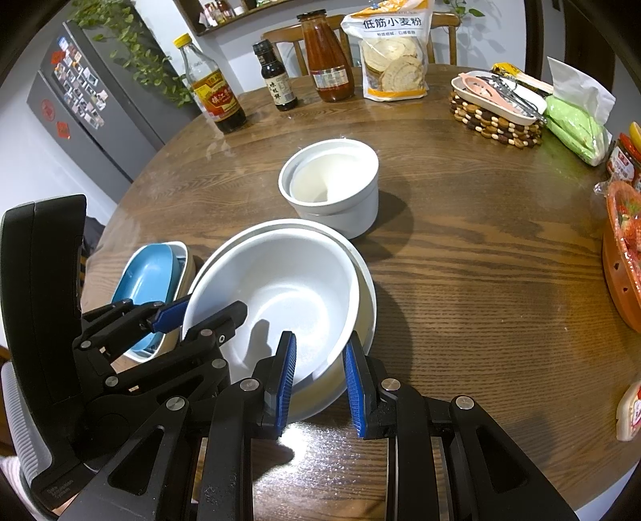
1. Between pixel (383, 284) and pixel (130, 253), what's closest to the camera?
Closer: pixel (383, 284)
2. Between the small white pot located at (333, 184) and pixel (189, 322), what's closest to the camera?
Closer: pixel (189, 322)
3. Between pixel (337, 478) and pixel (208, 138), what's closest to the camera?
Closer: pixel (337, 478)
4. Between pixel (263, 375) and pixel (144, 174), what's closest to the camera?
Closer: pixel (263, 375)
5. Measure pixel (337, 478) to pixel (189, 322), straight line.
Straight line: 155 millimetres.
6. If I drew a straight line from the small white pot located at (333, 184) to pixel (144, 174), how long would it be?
About 583 millimetres apart.
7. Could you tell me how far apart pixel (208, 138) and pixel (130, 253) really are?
About 298 millimetres apart.
